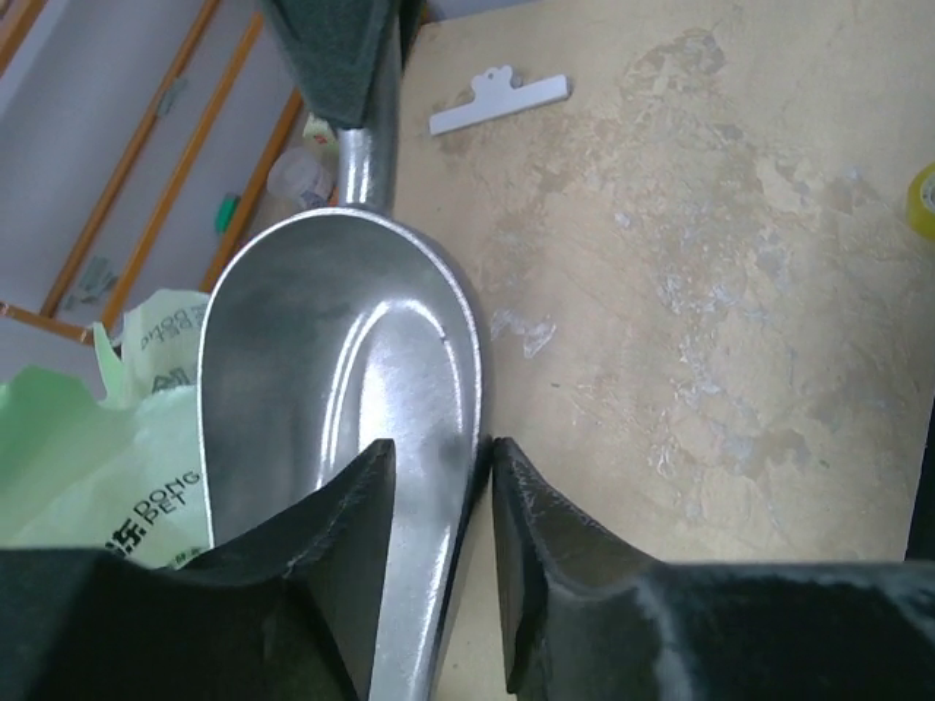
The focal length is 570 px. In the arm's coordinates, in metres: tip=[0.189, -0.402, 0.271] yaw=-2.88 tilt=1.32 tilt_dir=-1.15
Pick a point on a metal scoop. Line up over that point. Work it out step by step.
Metal scoop: pixel (342, 339)
Going straight down, the gripper lands at: (453, 455)
Offset right in the picture ≈ -0.028 m
Offset up in the picture ≈ 0.034 m
Picture right, in the arm's axes = (cos(yaw), sin(yaw)) = (cos(-2.88), sin(-2.88)) = (-0.966, -0.259)
Picture up, in the arm's axes = (-sin(yaw), cos(yaw)) = (0.259, -0.966)
Move = offset right × picture right + offset up × picture up = -0.028 × (-0.966, -0.259) + 0.034 × (0.259, -0.966) = (0.036, -0.026) m
New position = tip + move = (0.189, -0.402) + (0.036, -0.026) = (0.225, -0.428) m
Length of the move = √(0.036² + (-0.026)²) = 0.044 m
Already lined up (within 0.02 m)? 0.044 ≥ 0.02, so no
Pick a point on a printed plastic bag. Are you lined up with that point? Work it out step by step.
Printed plastic bag: pixel (95, 473)
Going straight down, the gripper lands at: (453, 455)
Offset right in the picture ≈ -0.184 m
Offset up in the picture ≈ 0.018 m, ignoring height (the point only appears below the landing spot because of the viewpoint)
Picture right, in the arm's axes = (cos(yaw), sin(yaw)) = (cos(-2.88), sin(-2.88)) = (-0.966, -0.259)
Picture up, in the arm's axes = (-sin(yaw), cos(yaw)) = (0.259, -0.966)
Move = offset right × picture right + offset up × picture up = -0.184 × (-0.966, -0.259) + 0.018 × (0.259, -0.966) = (0.182, 0.030) m
New position = tip + move = (0.189, -0.402) + (0.182, 0.030) = (0.371, -0.372) m
Length of the move = √(0.182² + 0.030²) = 0.184 m
Lined up (within 0.02 m)? 0.184 ≥ 0.02, so no
